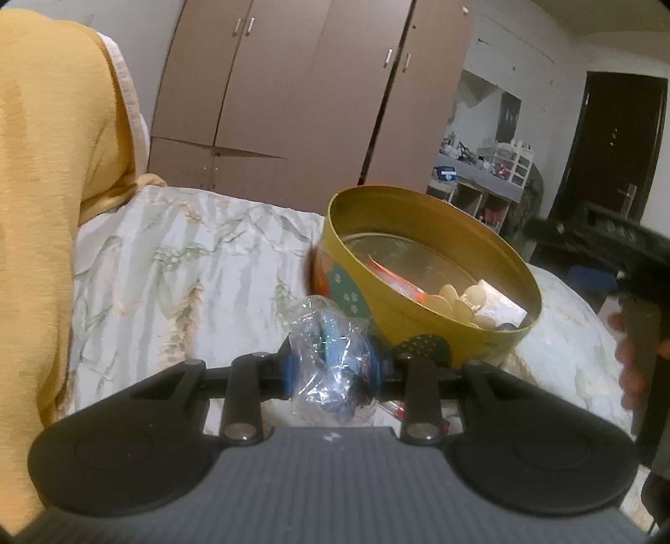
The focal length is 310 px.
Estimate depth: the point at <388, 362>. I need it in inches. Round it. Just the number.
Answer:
4
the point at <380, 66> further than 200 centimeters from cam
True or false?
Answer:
False
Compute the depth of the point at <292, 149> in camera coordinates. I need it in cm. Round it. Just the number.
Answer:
155
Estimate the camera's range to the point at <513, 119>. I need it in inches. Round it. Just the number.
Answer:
83
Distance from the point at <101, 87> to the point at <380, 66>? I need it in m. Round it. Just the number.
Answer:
1.51
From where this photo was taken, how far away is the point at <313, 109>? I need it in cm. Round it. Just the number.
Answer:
146
